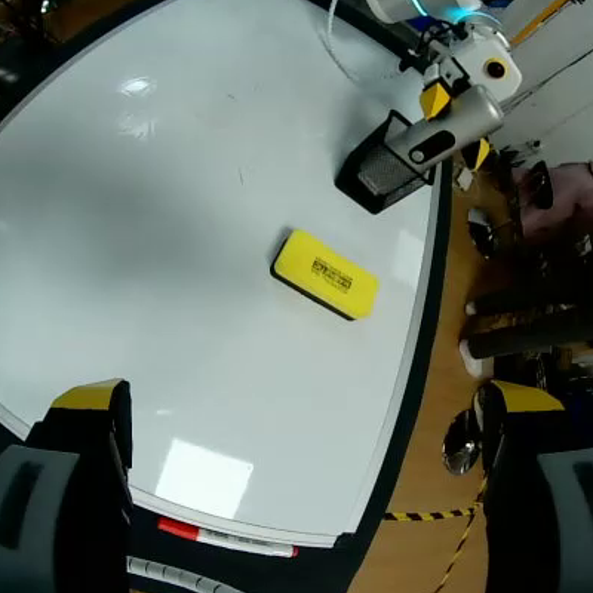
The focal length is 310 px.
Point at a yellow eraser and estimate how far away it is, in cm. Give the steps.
Position in the image: (307, 266)
Edge pixels: (281, 249), (373, 303)
Apparent size = √((373 - 281)² + (303 - 249)²) = 107 px
Real size ≈ 11.0 cm
Depth = focal length · real size / apparent size = 310 · 11.0 / 107 = 31.9 cm
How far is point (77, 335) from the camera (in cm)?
21.1
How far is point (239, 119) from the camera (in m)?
0.357
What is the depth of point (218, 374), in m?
0.256
